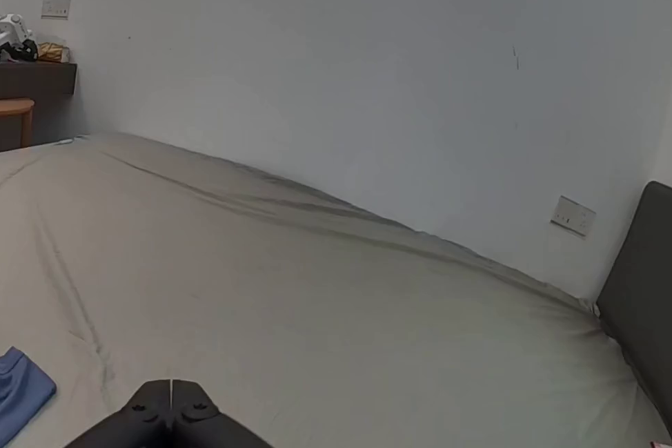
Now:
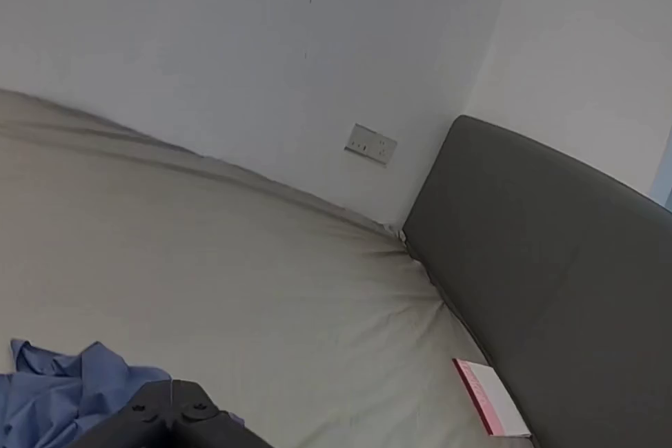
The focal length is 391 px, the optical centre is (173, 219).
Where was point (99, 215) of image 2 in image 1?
[365, 311]
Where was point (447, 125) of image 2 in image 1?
[639, 193]
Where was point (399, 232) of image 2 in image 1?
[594, 307]
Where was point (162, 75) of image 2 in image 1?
[378, 147]
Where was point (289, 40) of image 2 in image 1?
[500, 110]
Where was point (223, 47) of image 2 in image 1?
[438, 118]
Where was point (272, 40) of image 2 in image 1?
[484, 110]
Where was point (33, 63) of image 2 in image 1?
[240, 130]
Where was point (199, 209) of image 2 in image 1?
[442, 298]
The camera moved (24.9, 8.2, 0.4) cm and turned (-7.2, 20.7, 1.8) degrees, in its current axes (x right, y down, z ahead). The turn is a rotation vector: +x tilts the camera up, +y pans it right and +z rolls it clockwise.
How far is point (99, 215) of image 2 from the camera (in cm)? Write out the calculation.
Match in image 1: (365, 311)
Lens distortion: too large to triangulate
Depth by eye ≈ 76.4 cm
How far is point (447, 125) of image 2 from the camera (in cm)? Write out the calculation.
Match in image 1: (639, 193)
Lens distortion: too large to triangulate
Depth by eye ≈ 115.7 cm
